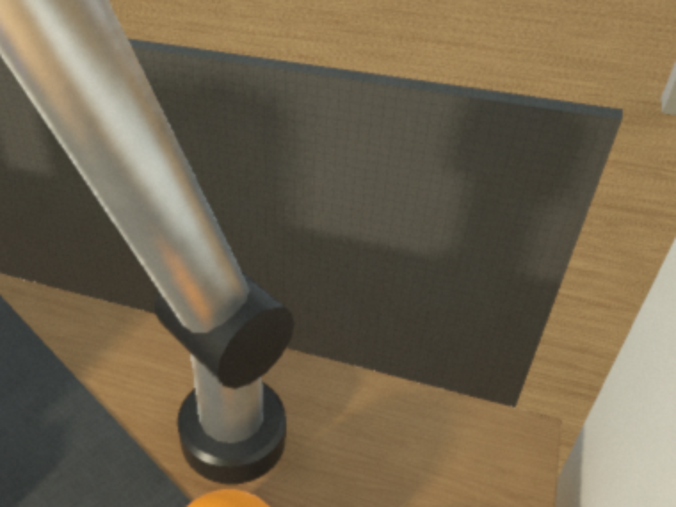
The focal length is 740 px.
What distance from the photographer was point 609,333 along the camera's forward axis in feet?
5.078

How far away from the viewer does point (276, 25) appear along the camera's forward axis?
2.475 metres

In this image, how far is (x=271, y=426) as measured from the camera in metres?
0.583

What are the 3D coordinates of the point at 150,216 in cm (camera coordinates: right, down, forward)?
(-9.7, -1.9, 37.2)

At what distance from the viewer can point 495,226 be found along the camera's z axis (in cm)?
89.4

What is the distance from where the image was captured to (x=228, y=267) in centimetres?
44.4

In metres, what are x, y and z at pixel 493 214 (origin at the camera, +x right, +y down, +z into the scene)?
(0.174, -0.045, 0.883)

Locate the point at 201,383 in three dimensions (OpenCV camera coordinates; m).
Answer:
(-0.099, 0.094, 0.527)

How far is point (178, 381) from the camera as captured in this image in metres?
0.650

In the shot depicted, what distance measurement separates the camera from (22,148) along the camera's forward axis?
1010 millimetres

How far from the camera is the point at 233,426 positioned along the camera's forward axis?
1.819 ft

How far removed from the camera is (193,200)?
0.389 metres
